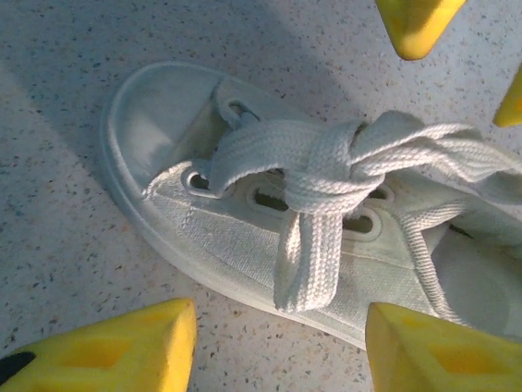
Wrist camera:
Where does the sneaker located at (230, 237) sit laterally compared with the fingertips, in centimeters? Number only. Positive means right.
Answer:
-2.2
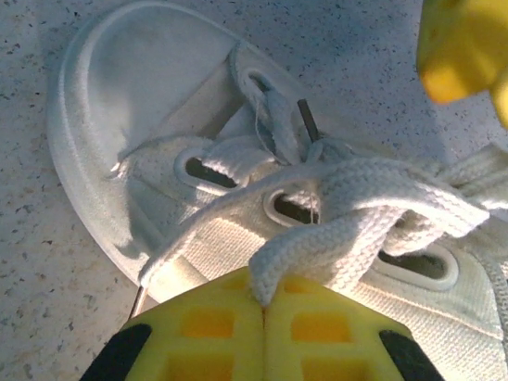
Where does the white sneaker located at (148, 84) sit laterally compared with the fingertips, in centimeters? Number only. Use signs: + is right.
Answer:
-3.8
